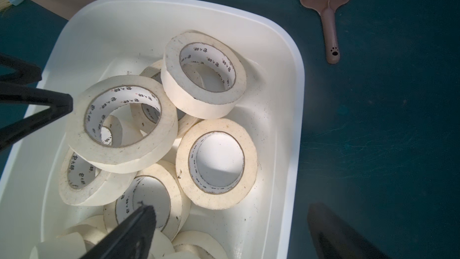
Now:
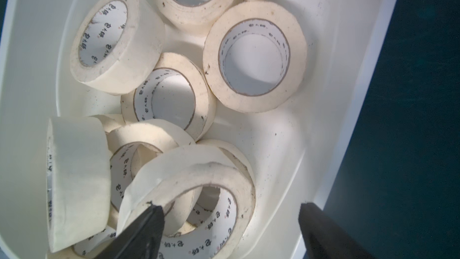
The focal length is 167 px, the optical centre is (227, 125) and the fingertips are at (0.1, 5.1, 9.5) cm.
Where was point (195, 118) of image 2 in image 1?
[171, 219]
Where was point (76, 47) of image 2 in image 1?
[65, 170]
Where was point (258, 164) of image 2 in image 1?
[233, 251]
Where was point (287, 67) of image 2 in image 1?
[243, 167]
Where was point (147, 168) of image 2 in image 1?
out of view
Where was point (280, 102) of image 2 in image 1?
[242, 197]
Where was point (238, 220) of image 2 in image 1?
out of view
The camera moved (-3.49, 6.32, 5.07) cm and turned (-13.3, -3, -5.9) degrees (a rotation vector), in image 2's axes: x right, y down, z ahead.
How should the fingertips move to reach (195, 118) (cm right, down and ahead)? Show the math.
In image 1: (171, 219)
Lens distortion: small, but non-square pixels can throw off triangulation
Depth ≈ 20.4 cm
Right of the camera = (x - centre x) * depth / focal length = (195 - 227) * 20.4 / 167 = -3.9 cm
Down from the camera = (y - centre y) * depth / focal length = (118 - 125) * 20.4 / 167 = -0.9 cm
Offset = (right, down, depth) - fingertips = (-3.9, -0.9, 20.4) - (0.1, 5.1, 9.5) = (-4.0, -6.0, 10.9) cm
If I closed now, would that point be between the fingertips? no
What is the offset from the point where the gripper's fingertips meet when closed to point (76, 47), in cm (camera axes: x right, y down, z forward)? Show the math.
In image 1: (65, 170)
Lens distortion: small, but non-square pixels can throw off triangulation
Depth ≈ 19.6 cm
Right of the camera ≈ -17.8 cm
Down from the camera ≈ -8.6 cm
Offset = (right, down, depth) - fingertips = (-17.8, -8.6, 19.6) - (0.1, 5.1, 9.5) = (-17.9, -13.7, 10.1) cm
If I closed now, would that point be between the fingertips? no
